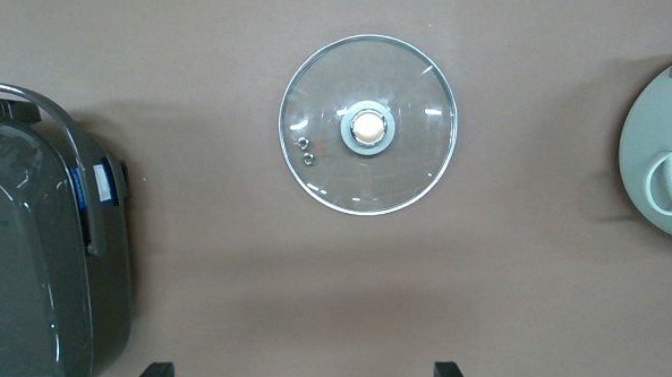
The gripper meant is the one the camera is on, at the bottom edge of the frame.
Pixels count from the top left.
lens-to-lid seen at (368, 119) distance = 573 millimetres
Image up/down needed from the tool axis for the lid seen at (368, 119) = Up
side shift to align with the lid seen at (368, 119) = Right: 56 millimetres
